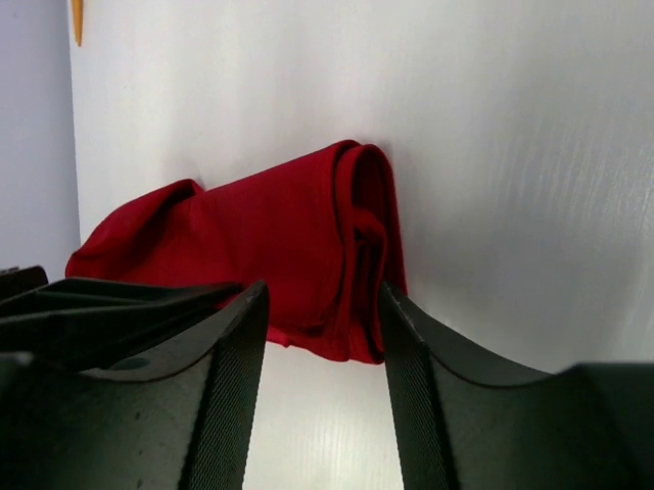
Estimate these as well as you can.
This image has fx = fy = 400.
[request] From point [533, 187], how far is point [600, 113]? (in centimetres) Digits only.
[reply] 2.5
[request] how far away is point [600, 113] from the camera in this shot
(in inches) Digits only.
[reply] 4.2
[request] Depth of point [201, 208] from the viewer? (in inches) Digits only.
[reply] 9.2
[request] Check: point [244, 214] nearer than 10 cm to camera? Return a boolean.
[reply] False
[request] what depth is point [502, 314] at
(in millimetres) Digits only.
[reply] 131
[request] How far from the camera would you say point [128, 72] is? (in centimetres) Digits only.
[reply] 37.0
